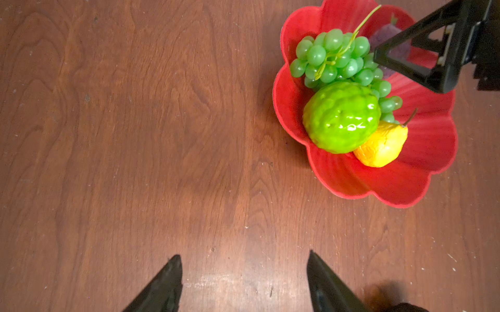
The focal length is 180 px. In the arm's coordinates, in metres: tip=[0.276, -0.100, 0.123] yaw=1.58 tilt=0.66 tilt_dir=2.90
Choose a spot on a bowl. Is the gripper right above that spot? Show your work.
Bowl: at (422, 167)
Where the gripper would land: (226, 225)
Error right in the picture ≈ 0.237 m
Error up in the picture ≈ 0.062 m
Picture right, in the arm's axes = (cos(yaw), sin(yaw)) = (cos(1.58), sin(1.58)) = (-0.009, 1.000)
Picture up, in the arm's axes = (-sin(yaw), cos(yaw)) = (-1.000, -0.009)
Move = error right × picture right + error up × picture up = 0.237 × (-0.009, 1.000) + 0.062 × (-1.000, -0.009) = (-0.064, 0.236) m
Goal = tip + move = (0.276, -0.100) + (-0.064, 0.236) = (0.212, 0.136) m
Length of the move = √((-0.064)² + 0.236²) = 0.245 m
Lined up (within 0.02 m)? 0.245 ≥ 0.02, so no
